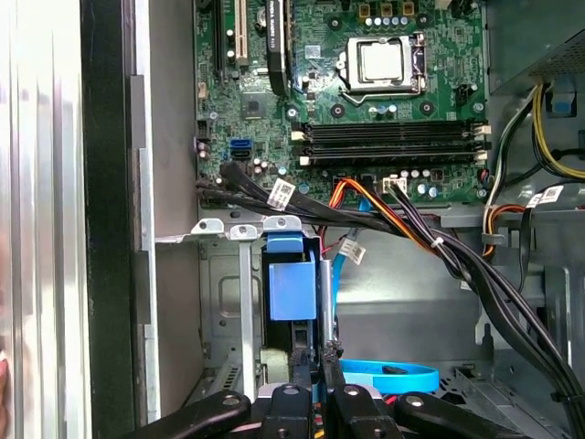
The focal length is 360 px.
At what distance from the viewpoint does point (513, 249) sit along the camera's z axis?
26.6cm

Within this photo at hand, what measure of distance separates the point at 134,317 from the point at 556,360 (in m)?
0.217

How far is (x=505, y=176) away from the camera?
0.297m

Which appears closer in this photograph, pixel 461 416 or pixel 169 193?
pixel 461 416

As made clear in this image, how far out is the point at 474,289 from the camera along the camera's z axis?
0.235 metres

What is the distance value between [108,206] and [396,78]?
0.249m

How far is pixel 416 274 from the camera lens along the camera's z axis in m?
0.322

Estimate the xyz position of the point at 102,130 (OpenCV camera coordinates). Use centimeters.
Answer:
(-7.9, -3.9, 15.0)

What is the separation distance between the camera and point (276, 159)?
0.305m

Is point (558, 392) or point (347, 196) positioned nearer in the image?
point (558, 392)

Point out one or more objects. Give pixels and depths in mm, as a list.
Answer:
- disk (290,293): 166 mm
- motherboard (366,101): 304 mm

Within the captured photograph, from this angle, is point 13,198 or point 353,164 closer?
point 353,164

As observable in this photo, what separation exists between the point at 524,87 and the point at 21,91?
0.443m

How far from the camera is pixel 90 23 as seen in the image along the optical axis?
15.0 cm

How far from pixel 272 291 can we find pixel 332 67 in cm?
21.9

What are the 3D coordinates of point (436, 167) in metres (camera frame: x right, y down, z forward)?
(0.120, -0.047, 0.301)

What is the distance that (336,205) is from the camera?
0.263m

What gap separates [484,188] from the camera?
30.0 centimetres
